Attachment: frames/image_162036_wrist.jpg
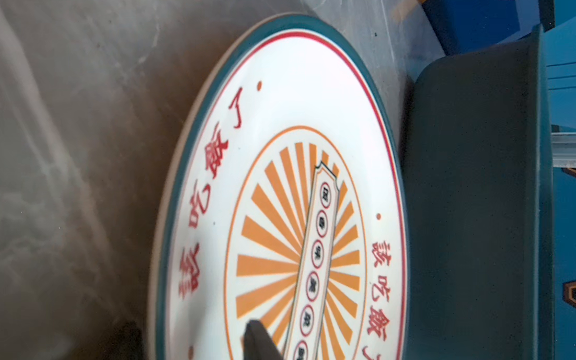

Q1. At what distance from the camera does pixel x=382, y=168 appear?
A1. 8.4 inches.

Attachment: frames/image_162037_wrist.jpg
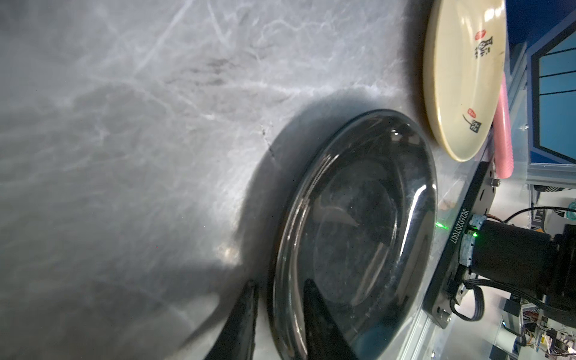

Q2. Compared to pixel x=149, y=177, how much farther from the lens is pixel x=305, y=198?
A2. 0.8 inches.

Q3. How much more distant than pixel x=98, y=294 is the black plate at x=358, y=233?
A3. 2.4 inches.

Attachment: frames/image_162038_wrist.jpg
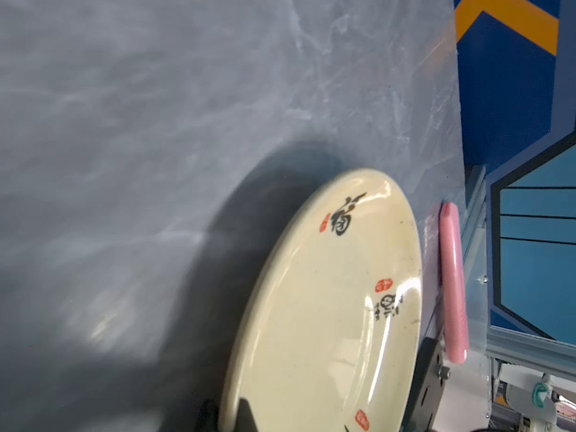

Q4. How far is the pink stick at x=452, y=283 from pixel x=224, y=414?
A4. 10.5 inches.

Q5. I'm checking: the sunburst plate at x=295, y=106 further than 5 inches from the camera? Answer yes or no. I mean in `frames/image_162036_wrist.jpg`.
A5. Yes.

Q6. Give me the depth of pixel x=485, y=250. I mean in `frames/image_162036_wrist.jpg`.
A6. 9.4 inches.

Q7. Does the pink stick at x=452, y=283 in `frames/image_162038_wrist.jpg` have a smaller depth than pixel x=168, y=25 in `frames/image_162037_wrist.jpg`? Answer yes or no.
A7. No.

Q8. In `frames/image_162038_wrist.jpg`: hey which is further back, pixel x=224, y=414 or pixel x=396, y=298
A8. Pixel x=396, y=298.

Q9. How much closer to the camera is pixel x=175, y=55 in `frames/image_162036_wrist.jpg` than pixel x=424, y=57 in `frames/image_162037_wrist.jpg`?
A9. 1.6 inches.

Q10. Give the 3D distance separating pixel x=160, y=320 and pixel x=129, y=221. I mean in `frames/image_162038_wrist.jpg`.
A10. 1.0 inches.

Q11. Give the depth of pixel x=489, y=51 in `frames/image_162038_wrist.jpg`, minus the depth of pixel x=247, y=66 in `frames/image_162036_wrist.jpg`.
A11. 9.4 inches.

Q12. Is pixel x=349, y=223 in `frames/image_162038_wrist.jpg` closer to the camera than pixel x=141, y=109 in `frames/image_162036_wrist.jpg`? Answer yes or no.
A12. No.

